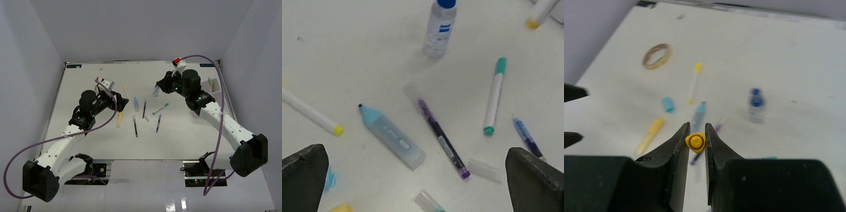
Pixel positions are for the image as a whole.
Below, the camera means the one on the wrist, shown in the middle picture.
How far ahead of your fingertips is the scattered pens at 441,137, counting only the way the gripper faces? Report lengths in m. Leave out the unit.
0.151
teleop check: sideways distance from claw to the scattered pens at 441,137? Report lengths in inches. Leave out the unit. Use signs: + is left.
-0.9
